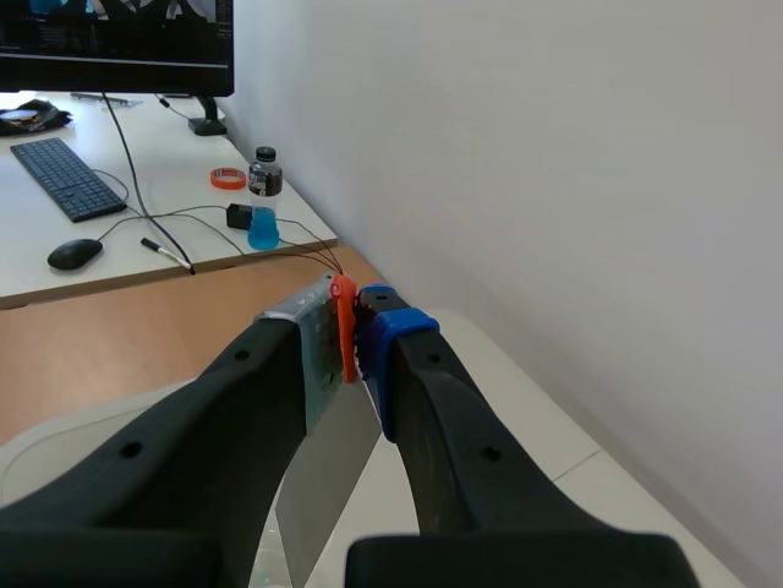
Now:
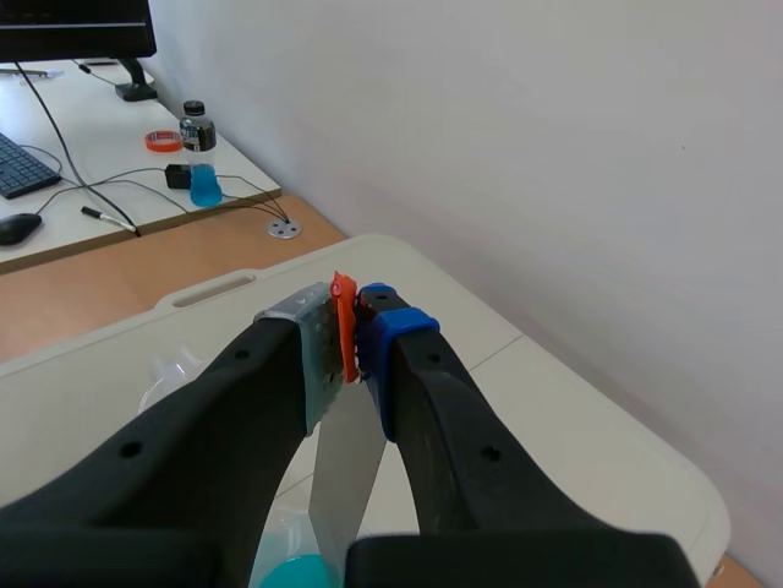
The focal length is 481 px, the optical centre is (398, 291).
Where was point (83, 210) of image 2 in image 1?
[143, 241]
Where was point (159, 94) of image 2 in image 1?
[229, 132]
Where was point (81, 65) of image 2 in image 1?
[161, 99]
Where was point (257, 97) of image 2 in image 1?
[326, 147]
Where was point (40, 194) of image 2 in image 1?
[105, 220]
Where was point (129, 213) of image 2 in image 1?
[186, 249]
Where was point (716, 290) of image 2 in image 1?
out of view
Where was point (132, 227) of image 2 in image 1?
[188, 264]
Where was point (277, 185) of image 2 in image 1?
[334, 235]
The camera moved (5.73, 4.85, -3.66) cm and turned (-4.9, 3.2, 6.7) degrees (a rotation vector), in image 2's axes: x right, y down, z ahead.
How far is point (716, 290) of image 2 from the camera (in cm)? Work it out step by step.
Match in image 1: out of view, so can't triangulate
Depth by eye: about 54.2 cm
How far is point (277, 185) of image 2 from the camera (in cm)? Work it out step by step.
Match in image 1: (334, 235)
Lens distortion: small
With the camera's turn undone = (334, 235) rotated by (4.9, -3.2, -6.7) degrees = (297, 202)
Shift in x = 297 - 277 = 20 px
Pixels from centre = 297 - 398 = -101 px
Depth = (focal length * move right - pixels from centre * move ahead) / shift = (481 * 5.73 - (-101) * (-3.66)) / 20 = (2756.13 - 369.66) / 20 = 2386.47 / 20 = 119.3 cm
